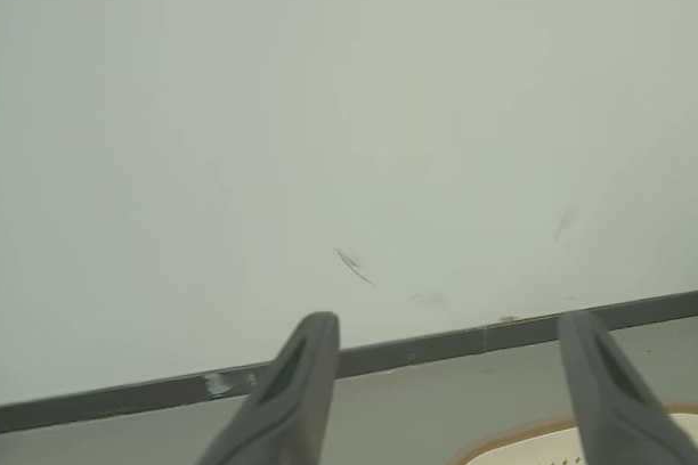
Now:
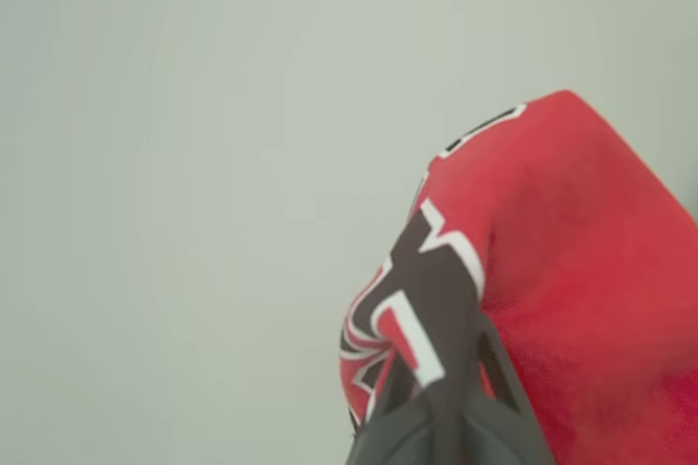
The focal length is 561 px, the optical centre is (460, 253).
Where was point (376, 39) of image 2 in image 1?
out of view
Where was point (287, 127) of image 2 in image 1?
out of view
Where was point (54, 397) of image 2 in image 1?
[251, 127]
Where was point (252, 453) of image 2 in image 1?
[363, 229]
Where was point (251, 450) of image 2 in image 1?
[363, 227]
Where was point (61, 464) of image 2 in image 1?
[238, 180]
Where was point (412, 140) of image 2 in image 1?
[559, 17]
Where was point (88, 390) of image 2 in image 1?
[273, 131]
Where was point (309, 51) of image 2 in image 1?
out of view
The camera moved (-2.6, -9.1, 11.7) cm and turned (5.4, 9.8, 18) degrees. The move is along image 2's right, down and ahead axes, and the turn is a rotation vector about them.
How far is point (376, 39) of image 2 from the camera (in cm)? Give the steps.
Same point in image 1: out of view, so can't triangulate
Estimated depth ≈ 39.1 cm
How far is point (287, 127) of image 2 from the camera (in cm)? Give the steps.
Same point in image 1: out of view, so can't triangulate
Estimated depth ≈ 38.6 cm
